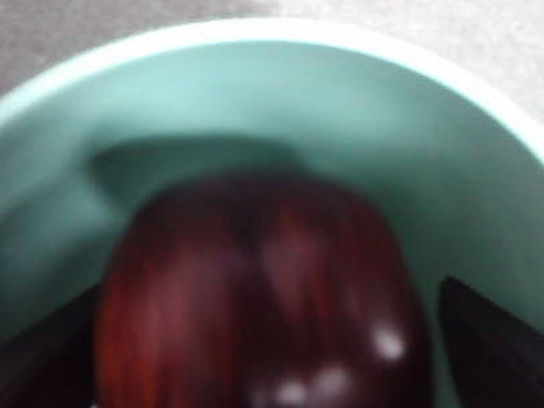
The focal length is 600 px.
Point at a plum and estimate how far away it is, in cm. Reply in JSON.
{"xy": [262, 331], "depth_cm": 8.3}
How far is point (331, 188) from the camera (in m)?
0.104
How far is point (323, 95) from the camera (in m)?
0.119
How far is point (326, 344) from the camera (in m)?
0.083
